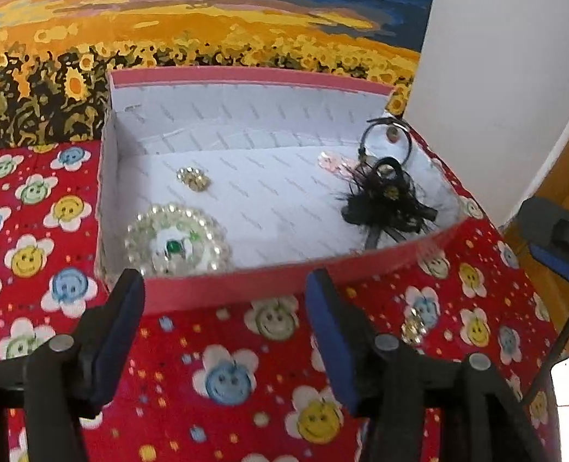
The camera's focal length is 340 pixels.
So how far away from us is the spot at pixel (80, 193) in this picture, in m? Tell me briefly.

Depth: 0.238 m.

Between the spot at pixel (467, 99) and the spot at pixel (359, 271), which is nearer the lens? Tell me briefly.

Looks like the spot at pixel (359, 271).

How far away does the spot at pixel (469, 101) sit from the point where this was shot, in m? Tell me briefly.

0.502 m, roughly.

